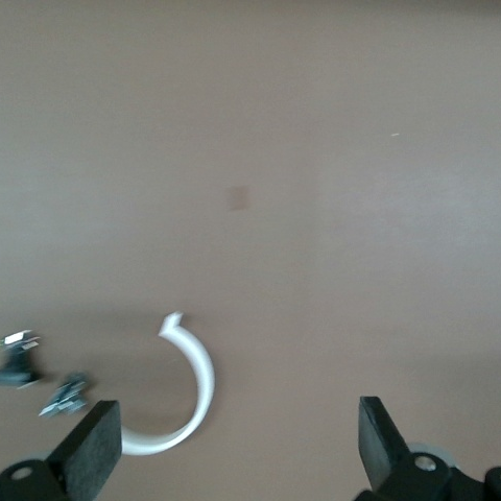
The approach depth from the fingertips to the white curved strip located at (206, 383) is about 33.1 centimeters.
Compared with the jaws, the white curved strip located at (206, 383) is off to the left.
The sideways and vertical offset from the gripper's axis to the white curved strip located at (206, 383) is 6.7 centimeters to the left and 12.8 centimeters down.
